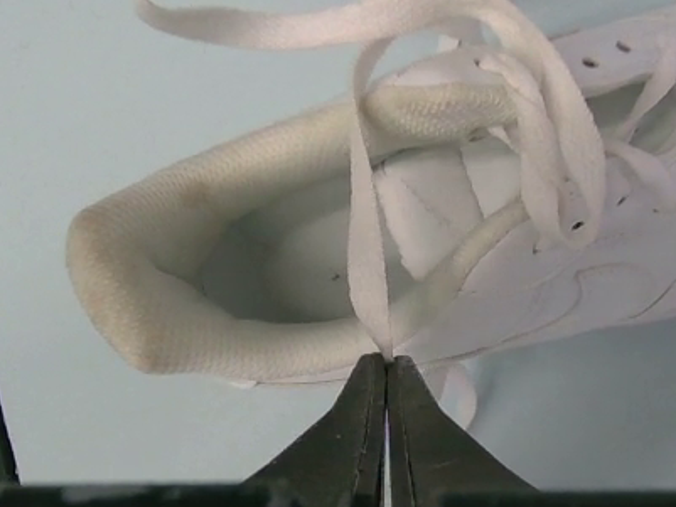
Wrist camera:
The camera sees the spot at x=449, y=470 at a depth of 81 millimetres.
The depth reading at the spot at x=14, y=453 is 303 millimetres.
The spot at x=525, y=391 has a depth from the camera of 242 millimetres.
